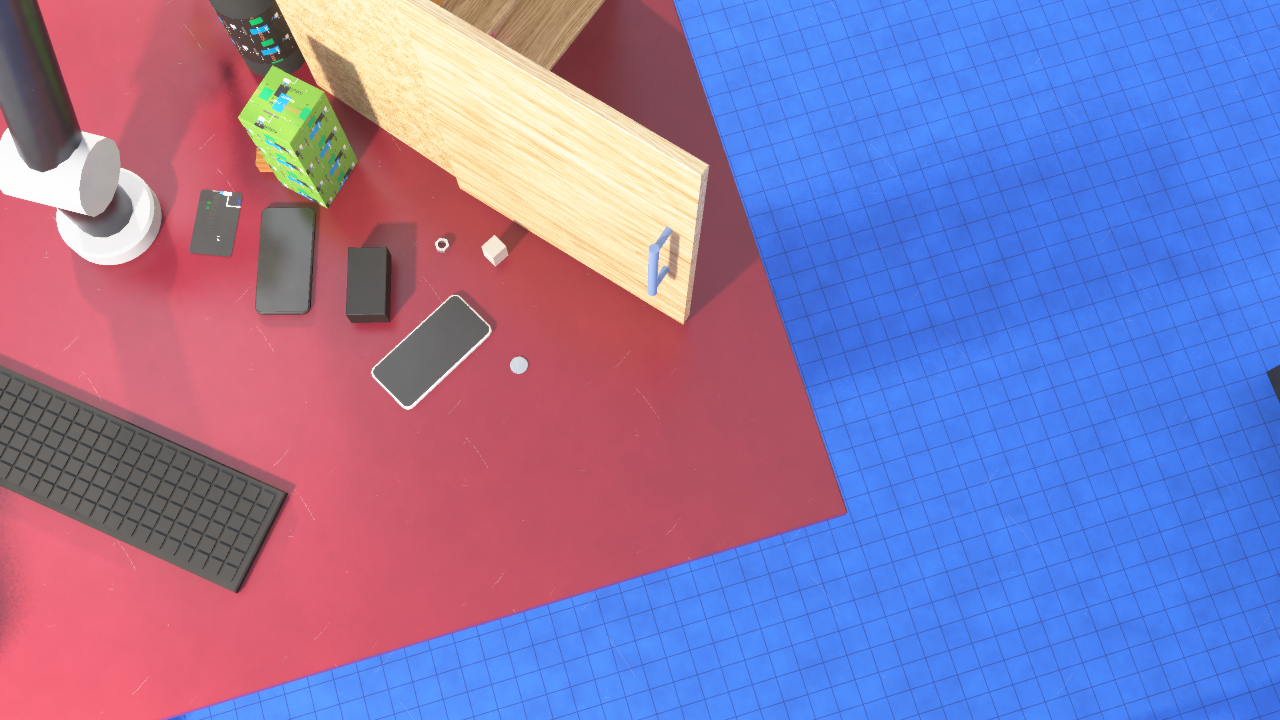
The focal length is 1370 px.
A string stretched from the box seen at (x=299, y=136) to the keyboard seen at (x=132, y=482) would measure 0.46 m.
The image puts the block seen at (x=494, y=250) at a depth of 1.69 m.
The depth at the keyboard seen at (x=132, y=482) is 1.63 m.
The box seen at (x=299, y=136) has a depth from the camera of 1.56 m.
